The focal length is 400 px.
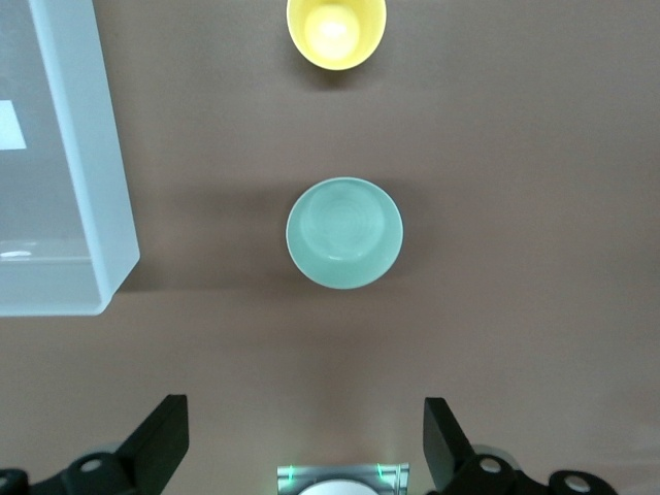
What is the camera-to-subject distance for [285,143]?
413 millimetres

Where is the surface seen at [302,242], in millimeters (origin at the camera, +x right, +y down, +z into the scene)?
(-34, -10, 444)

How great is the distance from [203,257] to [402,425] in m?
0.357

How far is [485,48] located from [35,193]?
48.5cm

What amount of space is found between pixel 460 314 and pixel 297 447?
0.974ft

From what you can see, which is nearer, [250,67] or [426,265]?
[250,67]

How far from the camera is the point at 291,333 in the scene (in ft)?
1.630

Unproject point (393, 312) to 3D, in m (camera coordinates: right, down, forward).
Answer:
(0.074, 0.075, 0.492)

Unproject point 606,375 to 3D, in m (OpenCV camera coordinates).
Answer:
(0.376, 0.170, 0.545)

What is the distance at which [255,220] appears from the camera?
44.2 cm

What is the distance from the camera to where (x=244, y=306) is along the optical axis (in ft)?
1.575

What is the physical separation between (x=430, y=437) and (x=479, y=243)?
360 millimetres

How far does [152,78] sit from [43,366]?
381mm

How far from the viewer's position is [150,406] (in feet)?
1.731

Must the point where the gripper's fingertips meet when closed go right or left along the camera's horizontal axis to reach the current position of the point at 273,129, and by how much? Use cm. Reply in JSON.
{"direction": "left", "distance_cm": 5.0}

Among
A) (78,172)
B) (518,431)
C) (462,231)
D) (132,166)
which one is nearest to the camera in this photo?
(78,172)

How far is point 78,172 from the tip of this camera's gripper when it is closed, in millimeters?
287

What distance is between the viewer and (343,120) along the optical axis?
0.408m

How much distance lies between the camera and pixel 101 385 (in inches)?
20.15

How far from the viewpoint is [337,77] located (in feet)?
1.290

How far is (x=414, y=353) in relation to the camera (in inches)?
20.29

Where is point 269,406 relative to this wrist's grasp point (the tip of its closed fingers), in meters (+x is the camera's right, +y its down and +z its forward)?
(-0.075, 0.146, 0.372)

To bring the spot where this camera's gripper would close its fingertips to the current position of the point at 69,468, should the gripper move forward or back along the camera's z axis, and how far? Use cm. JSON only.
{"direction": "back", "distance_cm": 6.2}

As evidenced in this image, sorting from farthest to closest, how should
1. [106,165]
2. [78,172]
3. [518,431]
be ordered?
[518,431] > [106,165] > [78,172]

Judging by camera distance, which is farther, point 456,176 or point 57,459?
point 57,459

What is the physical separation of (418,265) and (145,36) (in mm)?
366

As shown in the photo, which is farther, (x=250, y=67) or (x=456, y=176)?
(x=456, y=176)
